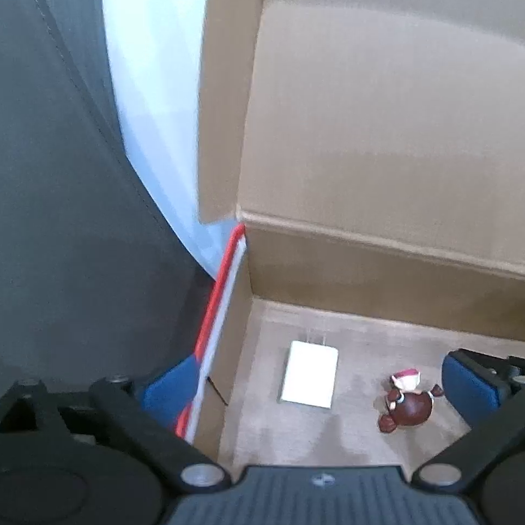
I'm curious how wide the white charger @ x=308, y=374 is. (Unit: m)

It's about 0.038 m across.

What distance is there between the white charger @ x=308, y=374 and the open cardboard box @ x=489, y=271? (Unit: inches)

Roughly 5.9 in in a straight line.

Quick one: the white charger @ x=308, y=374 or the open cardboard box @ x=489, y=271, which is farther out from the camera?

the white charger

